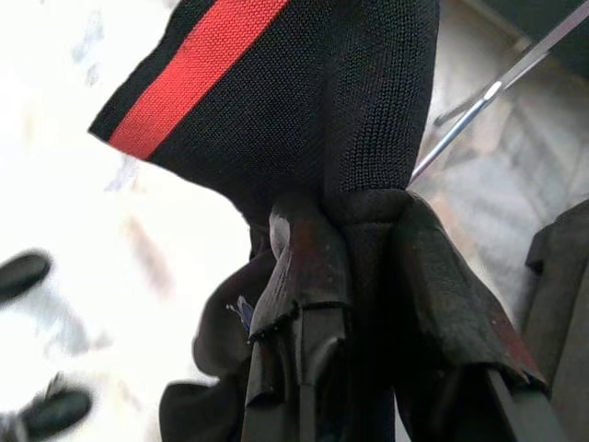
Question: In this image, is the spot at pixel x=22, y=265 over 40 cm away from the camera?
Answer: yes

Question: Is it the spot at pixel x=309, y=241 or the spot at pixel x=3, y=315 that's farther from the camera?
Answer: the spot at pixel x=3, y=315

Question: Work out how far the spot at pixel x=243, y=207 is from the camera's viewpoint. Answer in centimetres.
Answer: approximately 13 cm

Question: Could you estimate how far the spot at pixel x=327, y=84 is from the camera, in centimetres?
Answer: approximately 10 cm

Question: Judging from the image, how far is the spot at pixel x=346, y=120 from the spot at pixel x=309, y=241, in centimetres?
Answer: approximately 4 cm

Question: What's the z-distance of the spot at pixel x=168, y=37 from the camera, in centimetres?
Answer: approximately 11 cm

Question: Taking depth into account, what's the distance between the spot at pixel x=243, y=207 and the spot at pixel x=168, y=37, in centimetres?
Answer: approximately 6 cm

